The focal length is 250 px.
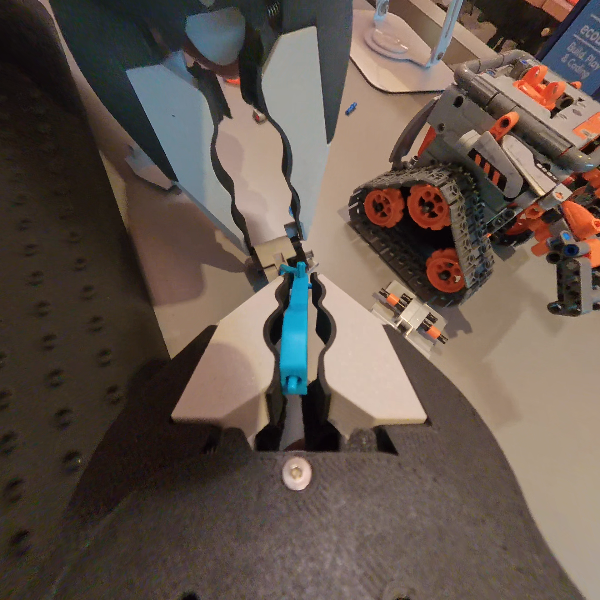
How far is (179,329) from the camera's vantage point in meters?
0.17

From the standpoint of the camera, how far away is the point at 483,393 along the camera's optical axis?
193 mm

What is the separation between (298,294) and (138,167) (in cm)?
20.5

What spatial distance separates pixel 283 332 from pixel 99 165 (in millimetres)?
232

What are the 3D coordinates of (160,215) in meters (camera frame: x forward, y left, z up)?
(0.208, 0.116, 0.070)

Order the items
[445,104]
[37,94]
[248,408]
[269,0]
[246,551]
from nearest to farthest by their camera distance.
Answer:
[246,551]
[248,408]
[269,0]
[445,104]
[37,94]

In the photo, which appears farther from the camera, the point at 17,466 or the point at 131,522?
the point at 17,466

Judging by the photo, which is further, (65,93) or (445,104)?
(65,93)

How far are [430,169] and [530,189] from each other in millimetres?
61

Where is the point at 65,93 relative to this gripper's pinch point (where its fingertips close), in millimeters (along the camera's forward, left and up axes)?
(70, 208, 168)

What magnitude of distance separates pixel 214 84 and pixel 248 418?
0.577 ft

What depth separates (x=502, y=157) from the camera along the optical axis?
14.0 cm

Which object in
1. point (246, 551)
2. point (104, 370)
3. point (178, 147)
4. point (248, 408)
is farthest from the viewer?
point (104, 370)

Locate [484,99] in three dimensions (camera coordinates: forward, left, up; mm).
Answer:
(147, -108, 117)

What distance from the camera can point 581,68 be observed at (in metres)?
0.23

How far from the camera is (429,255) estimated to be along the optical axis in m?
0.24

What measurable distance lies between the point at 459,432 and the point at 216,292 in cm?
16.8

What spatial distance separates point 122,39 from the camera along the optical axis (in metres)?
0.08

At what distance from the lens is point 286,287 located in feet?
0.41

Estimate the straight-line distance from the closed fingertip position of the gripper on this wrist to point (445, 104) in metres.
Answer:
0.14

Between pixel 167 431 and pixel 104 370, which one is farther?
pixel 104 370

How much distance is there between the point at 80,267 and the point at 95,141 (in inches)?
5.70

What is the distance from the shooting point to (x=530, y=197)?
140mm

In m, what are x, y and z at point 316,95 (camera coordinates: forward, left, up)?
(0.107, -0.007, 0.087)

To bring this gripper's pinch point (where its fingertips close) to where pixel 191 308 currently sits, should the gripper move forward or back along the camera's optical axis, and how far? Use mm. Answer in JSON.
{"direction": "forward", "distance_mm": 29}

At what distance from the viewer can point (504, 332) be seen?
0.721 ft

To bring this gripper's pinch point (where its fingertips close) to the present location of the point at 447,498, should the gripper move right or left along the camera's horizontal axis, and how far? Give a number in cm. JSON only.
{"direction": "right", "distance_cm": 2.7}
